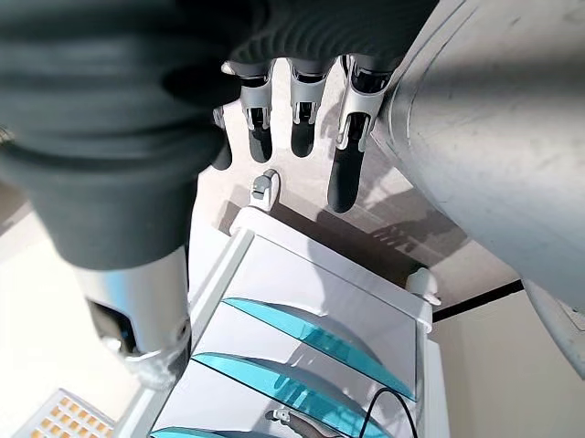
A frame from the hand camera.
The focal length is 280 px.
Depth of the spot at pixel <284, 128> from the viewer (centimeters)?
73.7
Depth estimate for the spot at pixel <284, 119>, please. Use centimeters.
72.3
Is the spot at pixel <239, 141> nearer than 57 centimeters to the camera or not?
no
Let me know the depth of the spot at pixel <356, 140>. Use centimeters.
12.8
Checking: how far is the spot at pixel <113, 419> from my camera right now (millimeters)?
481
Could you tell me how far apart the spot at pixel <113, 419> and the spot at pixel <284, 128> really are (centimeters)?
69.5
